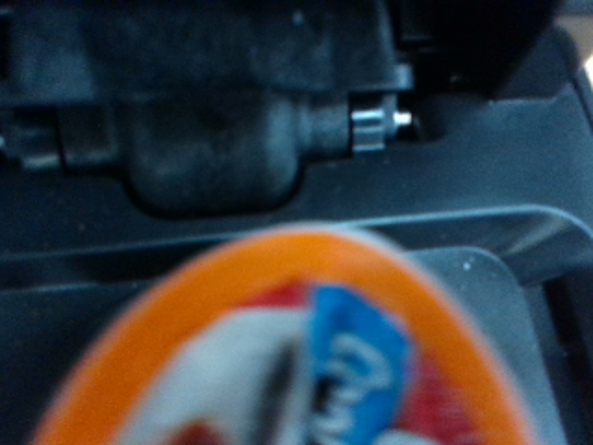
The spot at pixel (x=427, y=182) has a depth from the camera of 3.1 inches.
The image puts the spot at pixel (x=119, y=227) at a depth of 2.8 inches.
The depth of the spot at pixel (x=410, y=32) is 3.5 inches.
